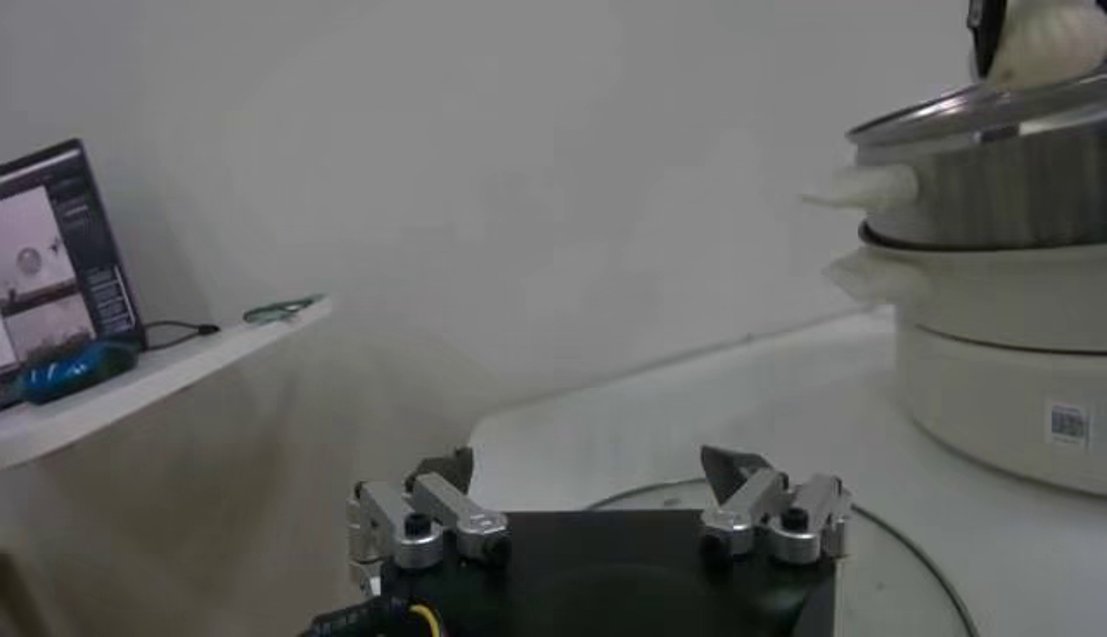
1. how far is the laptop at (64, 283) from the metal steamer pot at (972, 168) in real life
Around 880 mm.
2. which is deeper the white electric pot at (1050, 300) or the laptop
The laptop is deeper.
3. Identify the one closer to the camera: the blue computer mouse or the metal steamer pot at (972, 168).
That would be the metal steamer pot.
